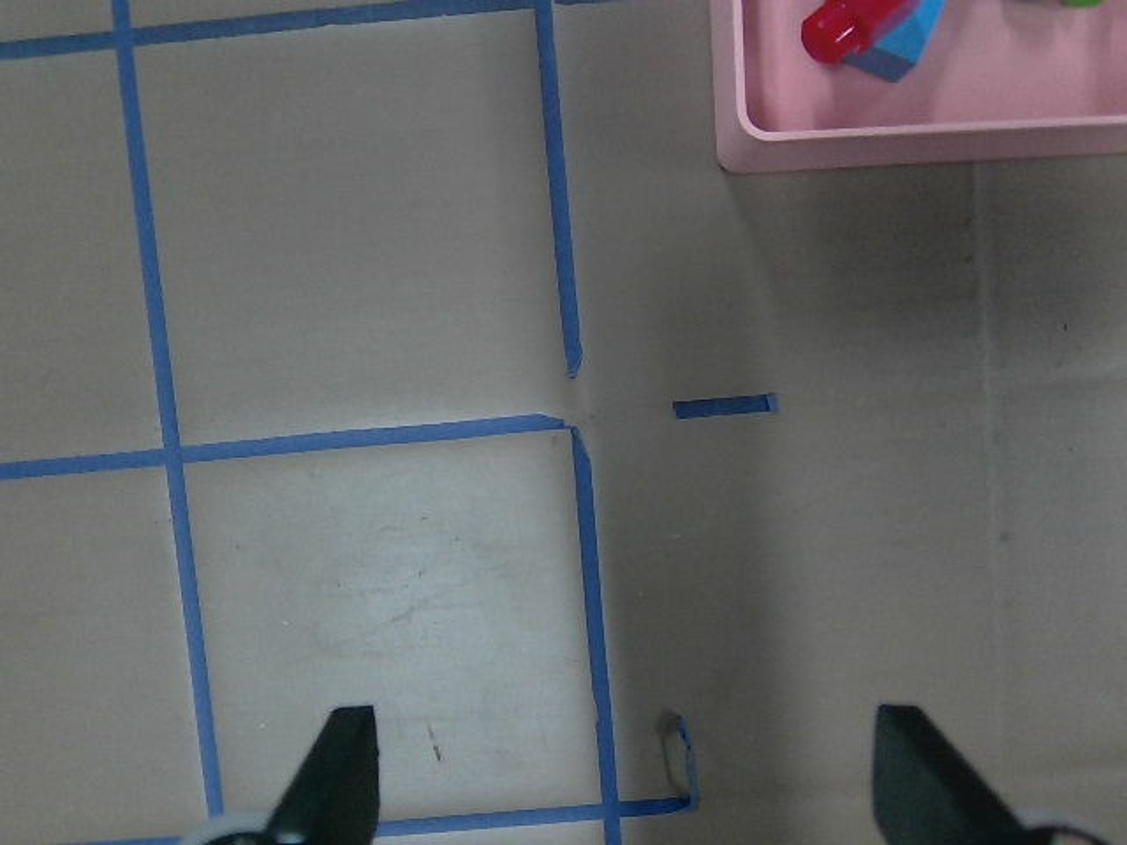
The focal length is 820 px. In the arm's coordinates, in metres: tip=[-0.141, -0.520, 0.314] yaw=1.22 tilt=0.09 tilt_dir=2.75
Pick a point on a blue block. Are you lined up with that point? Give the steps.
Blue block: pixel (898, 51)
Going straight down, the gripper lands at: (592, 507)
Offset right in the image: about 0.163 m
Offset up in the image: about 0.242 m
Image right, in the arm's axes = (cos(yaw), sin(yaw)) = (cos(1.22), sin(1.22)) = (0.344, 0.939)
Image up, in the arm's axes = (-sin(yaw), cos(yaw)) = (-0.939, 0.344)
Move = offset right * image right + offset up * image up = 0.163 * (0.344, 0.939) + 0.242 * (-0.939, 0.344) = (-0.171, 0.236) m
Target = tip + move = (-0.141, -0.520) + (-0.171, 0.236) = (-0.312, -0.284) m
Length of the move = sqrt((-0.171)^2 + 0.236^2) = 0.291 m
Lined up (within 0.02 m)? 0.291 >= 0.02, so no
